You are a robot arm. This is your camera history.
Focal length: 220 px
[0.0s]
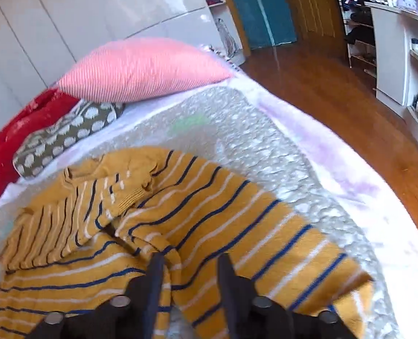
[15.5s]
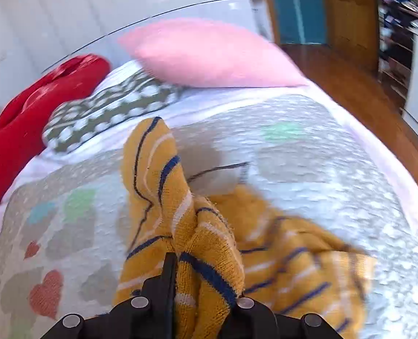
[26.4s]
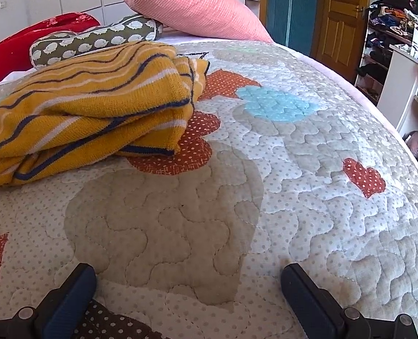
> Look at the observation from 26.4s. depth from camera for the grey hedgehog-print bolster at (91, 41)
50.9 centimetres
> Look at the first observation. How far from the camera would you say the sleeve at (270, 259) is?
17.1 centimetres
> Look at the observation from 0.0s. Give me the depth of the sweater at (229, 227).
20.8 centimetres
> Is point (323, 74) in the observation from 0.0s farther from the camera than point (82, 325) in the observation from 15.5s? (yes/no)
yes
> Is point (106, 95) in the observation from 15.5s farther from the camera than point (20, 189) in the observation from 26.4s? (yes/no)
yes
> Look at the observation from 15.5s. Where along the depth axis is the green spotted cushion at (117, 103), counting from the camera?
53.3 centimetres
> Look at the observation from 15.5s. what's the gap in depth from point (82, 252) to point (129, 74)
63.2 centimetres
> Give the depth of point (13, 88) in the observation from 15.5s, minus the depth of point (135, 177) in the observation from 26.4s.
120.2 centimetres
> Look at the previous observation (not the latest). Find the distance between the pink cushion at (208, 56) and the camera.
40.3 centimetres
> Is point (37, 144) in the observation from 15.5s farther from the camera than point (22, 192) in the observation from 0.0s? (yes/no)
yes
